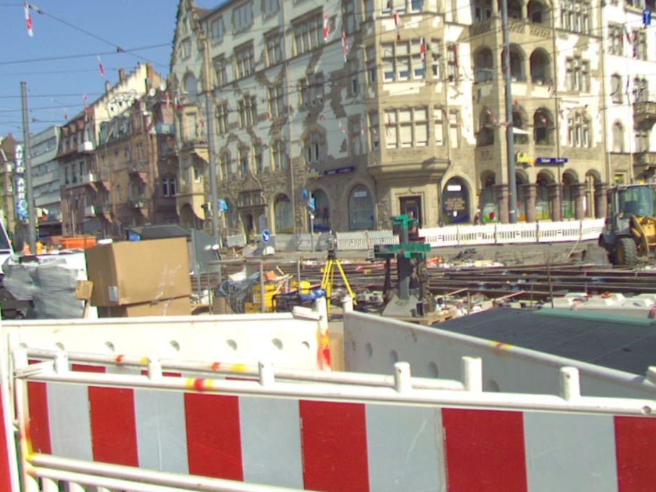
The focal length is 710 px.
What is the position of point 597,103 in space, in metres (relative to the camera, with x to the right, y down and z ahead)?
(17.72, -9.13, 47.85)

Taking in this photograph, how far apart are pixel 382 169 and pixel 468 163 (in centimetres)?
610

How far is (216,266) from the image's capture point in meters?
14.4

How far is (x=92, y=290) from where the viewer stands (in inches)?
201

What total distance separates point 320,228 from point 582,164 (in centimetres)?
1731

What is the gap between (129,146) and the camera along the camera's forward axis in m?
71.5

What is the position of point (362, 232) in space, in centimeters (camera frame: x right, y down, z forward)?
(218, -81, 4447)

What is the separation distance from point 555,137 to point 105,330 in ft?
142

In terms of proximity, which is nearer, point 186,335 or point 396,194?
point 186,335

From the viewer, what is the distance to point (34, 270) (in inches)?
268

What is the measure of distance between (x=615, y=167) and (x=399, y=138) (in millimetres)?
20898

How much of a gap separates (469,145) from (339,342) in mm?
35713

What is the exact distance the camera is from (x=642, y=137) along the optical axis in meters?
55.3

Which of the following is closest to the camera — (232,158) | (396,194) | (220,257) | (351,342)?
(351,342)

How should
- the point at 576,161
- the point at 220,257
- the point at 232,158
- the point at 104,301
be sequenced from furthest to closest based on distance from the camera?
1. the point at 232,158
2. the point at 576,161
3. the point at 220,257
4. the point at 104,301

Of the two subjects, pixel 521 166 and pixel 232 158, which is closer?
pixel 521 166

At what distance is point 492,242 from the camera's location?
36587mm

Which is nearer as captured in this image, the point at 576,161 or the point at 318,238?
the point at 318,238

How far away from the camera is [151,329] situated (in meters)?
5.01

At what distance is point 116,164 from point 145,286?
73.7 metres

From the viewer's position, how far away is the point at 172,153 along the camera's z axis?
60.0 metres

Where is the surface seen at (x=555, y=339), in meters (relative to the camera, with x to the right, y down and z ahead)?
(1.66, 0.67, 5.27)

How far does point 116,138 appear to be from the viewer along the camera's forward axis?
245 feet
